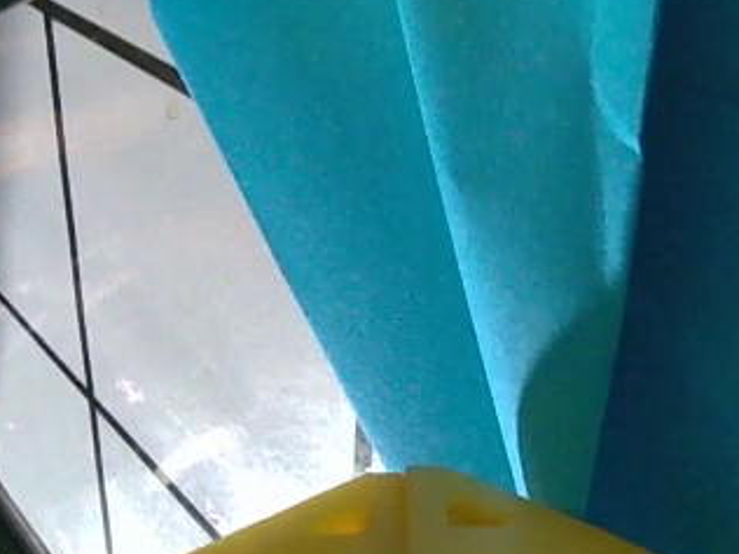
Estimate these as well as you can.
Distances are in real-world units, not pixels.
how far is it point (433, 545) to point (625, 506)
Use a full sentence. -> Measured point to point, point (433, 545) and point (625, 506) are 3.3 cm apart.
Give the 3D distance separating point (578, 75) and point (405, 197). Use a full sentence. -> The Euclidean distance from point (578, 75) to point (405, 197) measures 3.3 cm.
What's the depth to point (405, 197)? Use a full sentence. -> In this image, the depth of point (405, 197) is roughly 11.3 cm.
